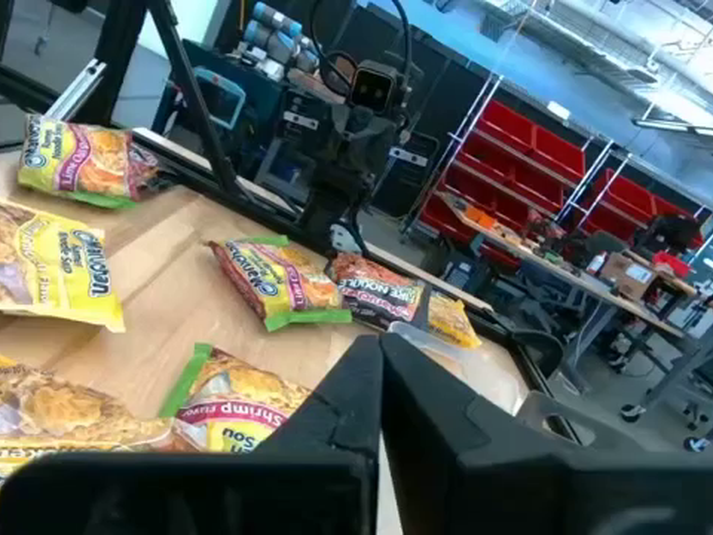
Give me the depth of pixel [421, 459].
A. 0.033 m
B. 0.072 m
B.
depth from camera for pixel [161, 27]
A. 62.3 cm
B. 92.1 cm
A.
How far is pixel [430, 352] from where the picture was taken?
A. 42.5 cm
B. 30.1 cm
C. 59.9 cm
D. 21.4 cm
C.
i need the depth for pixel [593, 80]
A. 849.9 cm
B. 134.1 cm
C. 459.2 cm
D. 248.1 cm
C.
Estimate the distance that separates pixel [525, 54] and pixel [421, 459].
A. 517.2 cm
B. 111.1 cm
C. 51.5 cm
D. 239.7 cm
A.
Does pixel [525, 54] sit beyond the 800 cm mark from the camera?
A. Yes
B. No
B.
